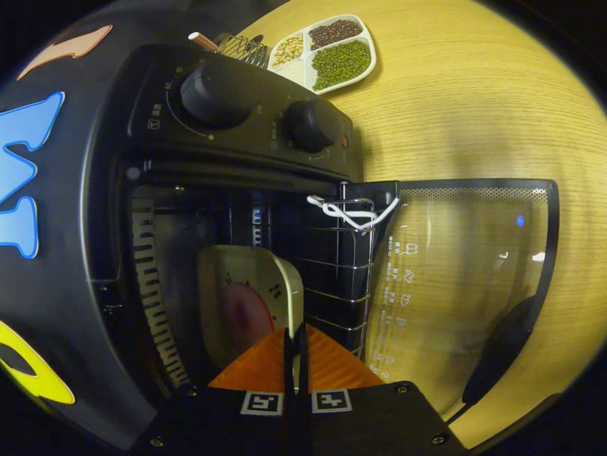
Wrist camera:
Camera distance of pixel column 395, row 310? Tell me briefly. 17.3 cm from the camera.
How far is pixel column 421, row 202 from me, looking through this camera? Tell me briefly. The camera is 15.5 cm from pixel column 421, row 202.
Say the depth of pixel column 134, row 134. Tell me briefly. Roughly 5.4 cm.
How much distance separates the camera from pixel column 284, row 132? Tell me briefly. Somewhere near 10.5 cm.
